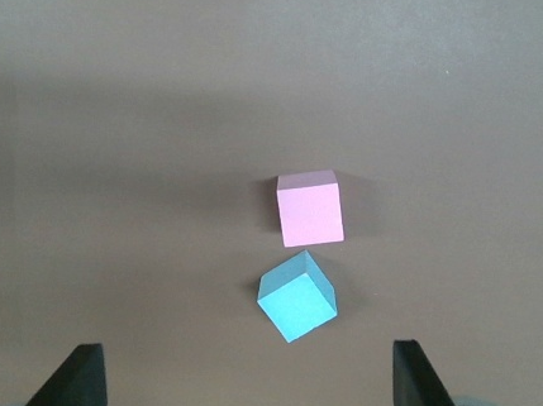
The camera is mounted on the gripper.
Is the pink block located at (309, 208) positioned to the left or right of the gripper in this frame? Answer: right
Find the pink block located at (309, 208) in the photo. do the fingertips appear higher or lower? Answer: lower
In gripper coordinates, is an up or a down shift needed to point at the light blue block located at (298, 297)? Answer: down
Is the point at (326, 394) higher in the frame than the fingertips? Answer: no
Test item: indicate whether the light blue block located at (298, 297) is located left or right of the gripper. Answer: right
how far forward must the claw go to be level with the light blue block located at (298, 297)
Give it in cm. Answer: ~32.8 cm
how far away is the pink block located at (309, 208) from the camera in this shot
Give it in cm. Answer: ~47.5 cm
